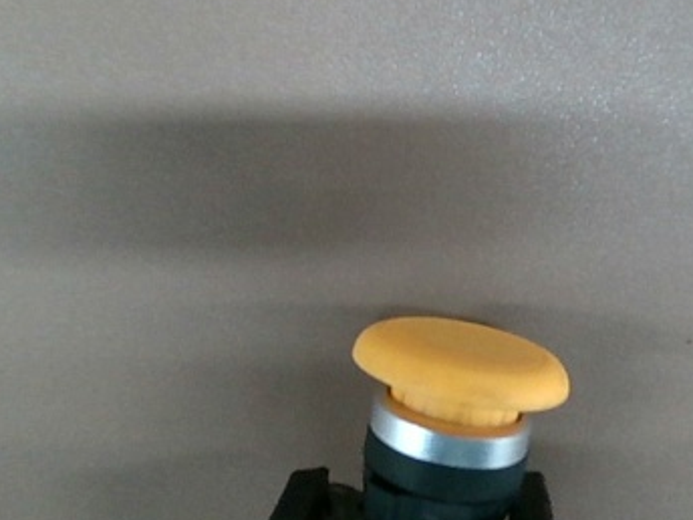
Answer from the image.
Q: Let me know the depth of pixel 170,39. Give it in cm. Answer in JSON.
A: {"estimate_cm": 16.4}
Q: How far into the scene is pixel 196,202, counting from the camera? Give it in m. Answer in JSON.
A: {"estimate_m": 0.169}
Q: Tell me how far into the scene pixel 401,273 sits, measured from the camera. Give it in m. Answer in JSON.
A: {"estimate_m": 0.167}
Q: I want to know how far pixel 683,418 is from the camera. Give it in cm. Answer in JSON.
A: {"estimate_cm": 16.5}
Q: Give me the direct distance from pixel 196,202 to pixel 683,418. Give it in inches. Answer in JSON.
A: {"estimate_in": 4.5}
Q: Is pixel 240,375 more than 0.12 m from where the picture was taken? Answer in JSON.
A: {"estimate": true}
